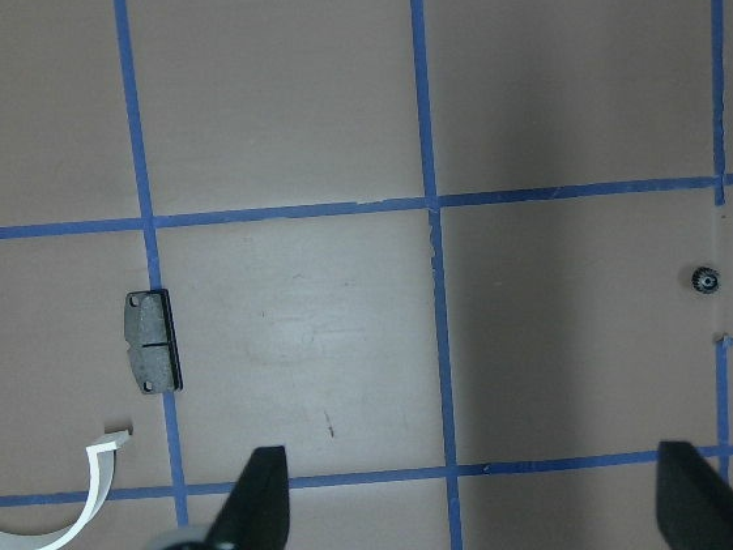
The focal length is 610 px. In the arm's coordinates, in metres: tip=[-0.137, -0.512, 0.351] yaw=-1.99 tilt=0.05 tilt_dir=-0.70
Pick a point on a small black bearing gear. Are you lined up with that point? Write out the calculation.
Small black bearing gear: pixel (707, 278)
Going straight down, the gripper lands at: (433, 280)
Gap right in the image ≈ 0.231 m
Gap up in the image ≈ -0.002 m
Image right, in the arm's axes = (cos(yaw), sin(yaw)) = (cos(-1.99), sin(-1.99)) = (-0.407, -0.913)
Image up, in the arm's axes = (-sin(yaw), cos(yaw)) = (0.913, -0.407)
Move = gap right * image right + gap up * image up = 0.231 * (-0.407, -0.913) + (-0.002) * (0.913, -0.407) = (-0.096, -0.210) m
New position = tip + move = (-0.137, -0.512) + (-0.096, -0.210) = (-0.233, -0.722) m
Distance to move = sqrt((-0.096)^2 + (-0.210)^2) = 0.231 m
Lined up (within 0.02 m)? 0.231 >= 0.02, so no
